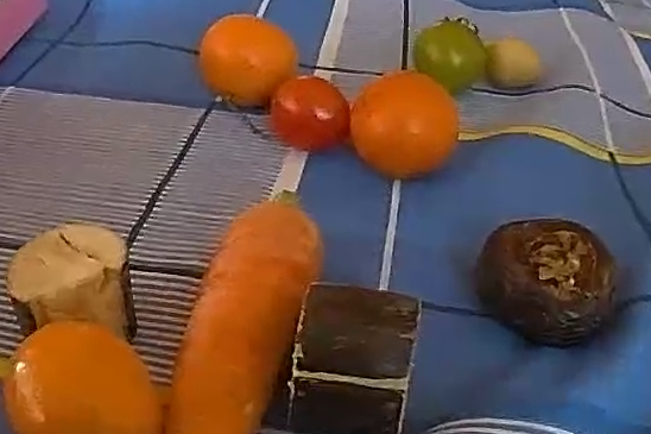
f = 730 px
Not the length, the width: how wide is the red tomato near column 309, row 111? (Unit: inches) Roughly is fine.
1
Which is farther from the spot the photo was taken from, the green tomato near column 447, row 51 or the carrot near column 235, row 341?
green tomato
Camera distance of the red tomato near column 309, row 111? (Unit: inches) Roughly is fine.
10
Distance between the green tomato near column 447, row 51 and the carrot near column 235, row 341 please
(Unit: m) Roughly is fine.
0.20
